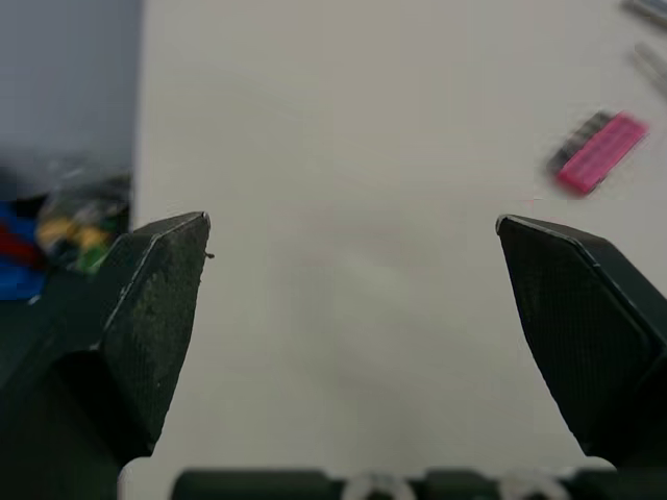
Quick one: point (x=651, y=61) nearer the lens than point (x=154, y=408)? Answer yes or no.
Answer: no
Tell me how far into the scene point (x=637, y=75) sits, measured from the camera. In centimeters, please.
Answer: roughly 22.3 centimetres
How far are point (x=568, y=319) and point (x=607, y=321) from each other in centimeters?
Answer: roughly 0.9 centimetres
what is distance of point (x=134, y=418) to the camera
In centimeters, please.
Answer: roughly 6.1 centimetres
